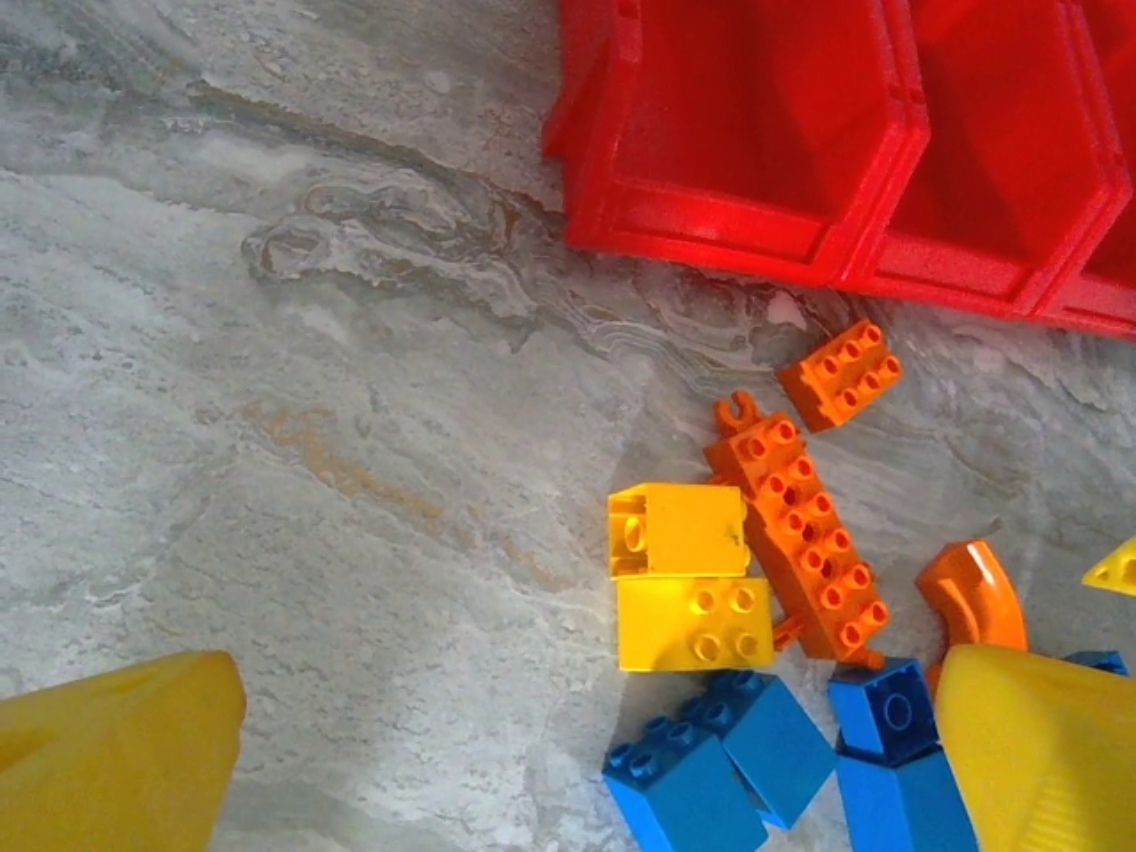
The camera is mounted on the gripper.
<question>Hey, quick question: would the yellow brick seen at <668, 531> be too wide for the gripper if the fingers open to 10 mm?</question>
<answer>yes</answer>
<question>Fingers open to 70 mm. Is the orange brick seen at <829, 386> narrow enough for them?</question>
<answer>yes</answer>
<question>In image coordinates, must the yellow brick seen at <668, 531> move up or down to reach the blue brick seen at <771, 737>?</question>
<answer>down</answer>
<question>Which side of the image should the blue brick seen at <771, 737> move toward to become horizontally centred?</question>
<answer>left</answer>
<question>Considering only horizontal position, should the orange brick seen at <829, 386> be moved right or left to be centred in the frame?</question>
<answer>left</answer>
